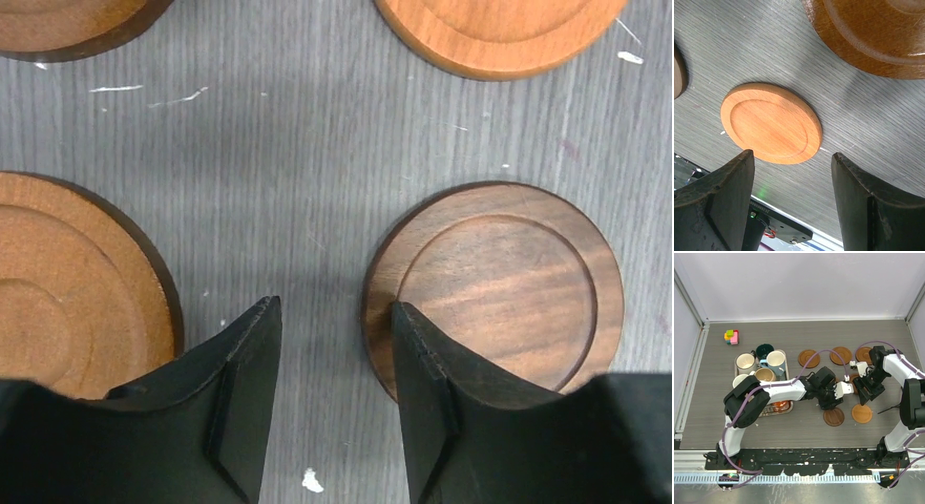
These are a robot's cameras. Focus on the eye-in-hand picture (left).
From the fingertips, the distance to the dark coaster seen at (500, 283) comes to 6 centimetres.
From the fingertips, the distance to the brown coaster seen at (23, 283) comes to 10 centimetres.
